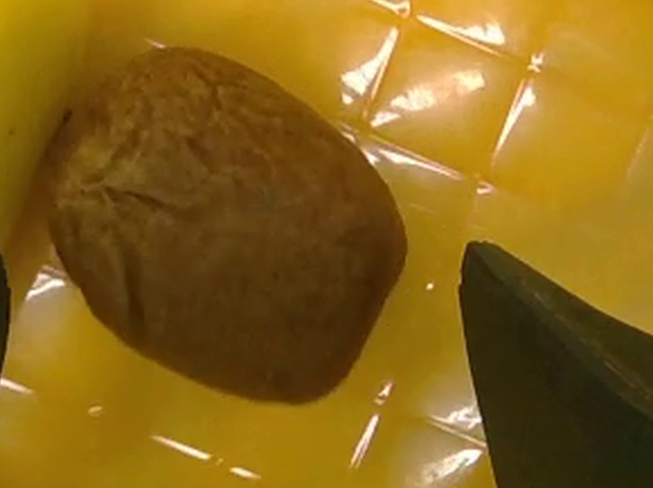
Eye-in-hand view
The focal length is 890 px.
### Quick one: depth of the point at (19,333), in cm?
Approximately 18.4 centimeters.

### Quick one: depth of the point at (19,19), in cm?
Approximately 14.3 centimeters.

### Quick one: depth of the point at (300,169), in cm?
Approximately 14.5 centimeters.

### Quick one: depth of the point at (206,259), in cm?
Approximately 14.2 centimeters.

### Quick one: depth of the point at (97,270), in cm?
Approximately 14.4 centimeters.

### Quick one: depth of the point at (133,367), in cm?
Approximately 18.7 centimeters.

